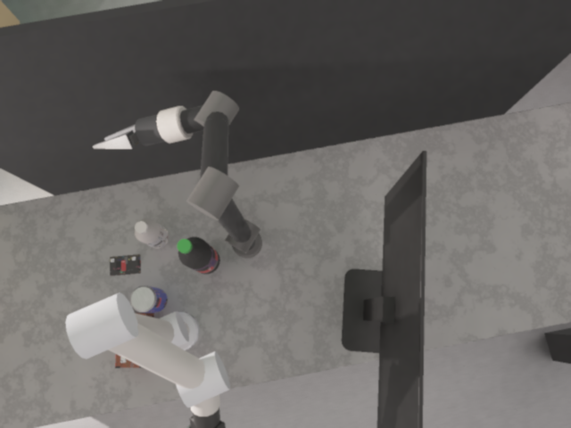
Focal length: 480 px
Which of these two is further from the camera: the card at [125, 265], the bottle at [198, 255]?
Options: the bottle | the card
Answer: the card
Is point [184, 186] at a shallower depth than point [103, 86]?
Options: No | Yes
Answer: No
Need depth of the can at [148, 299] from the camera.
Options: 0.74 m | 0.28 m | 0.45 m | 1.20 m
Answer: 1.20 m
